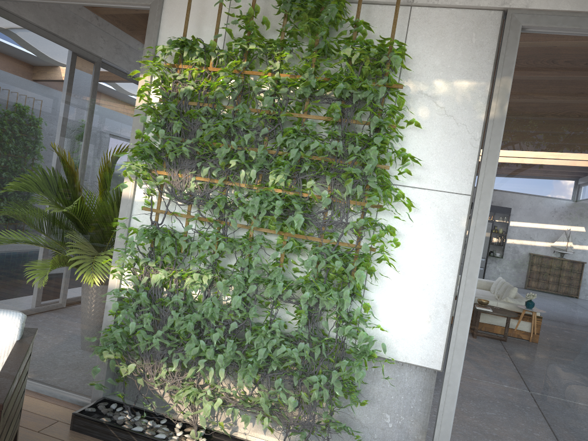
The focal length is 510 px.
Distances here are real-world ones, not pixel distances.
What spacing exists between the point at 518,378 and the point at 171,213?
2.07 m

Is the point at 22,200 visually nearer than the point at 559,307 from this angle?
No

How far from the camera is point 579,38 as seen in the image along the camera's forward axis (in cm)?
255

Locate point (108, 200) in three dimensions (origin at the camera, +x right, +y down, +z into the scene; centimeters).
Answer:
(-119, -13, 327)

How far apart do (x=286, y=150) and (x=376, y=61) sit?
70 cm

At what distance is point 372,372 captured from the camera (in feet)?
9.38

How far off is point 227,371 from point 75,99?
6.61 ft

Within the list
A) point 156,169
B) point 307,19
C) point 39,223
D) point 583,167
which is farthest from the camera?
point 39,223

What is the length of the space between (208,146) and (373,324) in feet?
4.46

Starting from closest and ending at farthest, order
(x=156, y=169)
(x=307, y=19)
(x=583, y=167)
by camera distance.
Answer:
(x=583, y=167), (x=307, y=19), (x=156, y=169)

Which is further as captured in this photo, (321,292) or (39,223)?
(39,223)

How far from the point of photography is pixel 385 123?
102 inches

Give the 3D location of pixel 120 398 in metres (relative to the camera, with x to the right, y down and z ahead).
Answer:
(-1.02, 1.05, 3.00)

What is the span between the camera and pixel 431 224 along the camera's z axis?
2.71 meters

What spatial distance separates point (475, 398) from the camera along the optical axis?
2666 mm

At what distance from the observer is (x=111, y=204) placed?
326cm

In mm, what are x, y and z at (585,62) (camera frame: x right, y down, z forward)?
(1459, -788, 2544)

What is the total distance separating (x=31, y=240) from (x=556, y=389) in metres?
3.28

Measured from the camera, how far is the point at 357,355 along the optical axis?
2635 millimetres

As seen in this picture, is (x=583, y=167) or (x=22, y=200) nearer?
(x=583, y=167)

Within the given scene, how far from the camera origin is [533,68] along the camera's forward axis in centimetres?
261

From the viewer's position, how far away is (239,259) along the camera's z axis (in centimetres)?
281

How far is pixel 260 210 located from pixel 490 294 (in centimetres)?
129
